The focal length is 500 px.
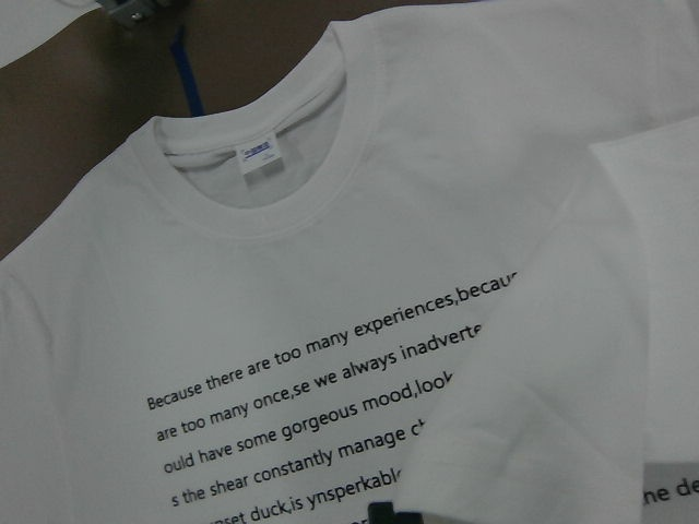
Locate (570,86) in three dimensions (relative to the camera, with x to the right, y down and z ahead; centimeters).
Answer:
(13.1, -10.4, 30.1)

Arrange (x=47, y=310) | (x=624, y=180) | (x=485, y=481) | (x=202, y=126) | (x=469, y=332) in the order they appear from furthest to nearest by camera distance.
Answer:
(x=47, y=310) > (x=202, y=126) > (x=469, y=332) > (x=624, y=180) > (x=485, y=481)

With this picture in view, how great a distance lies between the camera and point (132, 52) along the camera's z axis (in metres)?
0.39

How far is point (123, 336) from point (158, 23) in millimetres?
238

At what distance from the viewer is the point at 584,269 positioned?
0.816 ft

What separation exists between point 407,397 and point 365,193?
13.3cm

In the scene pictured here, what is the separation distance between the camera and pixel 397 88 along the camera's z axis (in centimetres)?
33.1

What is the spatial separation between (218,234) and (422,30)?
195 mm

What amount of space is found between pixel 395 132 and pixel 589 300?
0.16 m

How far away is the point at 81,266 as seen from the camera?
386 millimetres

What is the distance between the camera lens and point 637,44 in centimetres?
29.5

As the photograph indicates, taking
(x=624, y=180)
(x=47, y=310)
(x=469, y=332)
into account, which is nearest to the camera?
(x=624, y=180)

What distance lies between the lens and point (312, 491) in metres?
0.32

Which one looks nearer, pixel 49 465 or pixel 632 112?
pixel 632 112

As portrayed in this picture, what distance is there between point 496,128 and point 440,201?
0.184 feet

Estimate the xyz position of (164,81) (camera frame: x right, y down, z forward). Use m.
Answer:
(-0.140, -0.135, 0.379)

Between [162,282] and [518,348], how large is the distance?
0.834 feet

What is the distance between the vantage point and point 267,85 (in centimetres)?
35.7

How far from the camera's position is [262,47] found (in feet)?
1.18

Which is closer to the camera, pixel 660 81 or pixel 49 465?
pixel 660 81

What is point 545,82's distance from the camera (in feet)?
1.00

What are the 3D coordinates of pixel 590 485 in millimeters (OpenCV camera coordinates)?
(111, 104, 233)

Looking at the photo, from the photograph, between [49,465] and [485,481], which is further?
[49,465]
